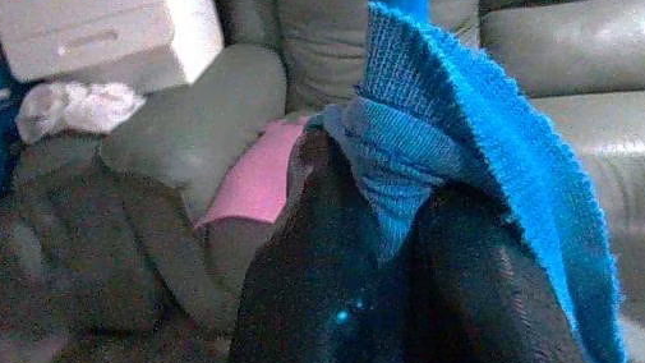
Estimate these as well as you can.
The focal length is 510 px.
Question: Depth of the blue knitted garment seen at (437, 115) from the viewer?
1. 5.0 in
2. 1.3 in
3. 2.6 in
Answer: 3

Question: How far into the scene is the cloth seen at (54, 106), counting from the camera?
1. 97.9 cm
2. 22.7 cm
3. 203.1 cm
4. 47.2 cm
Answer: 1

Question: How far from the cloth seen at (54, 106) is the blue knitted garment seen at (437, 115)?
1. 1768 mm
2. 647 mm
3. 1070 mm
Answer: 3

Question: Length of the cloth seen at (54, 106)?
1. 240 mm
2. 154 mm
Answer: 1

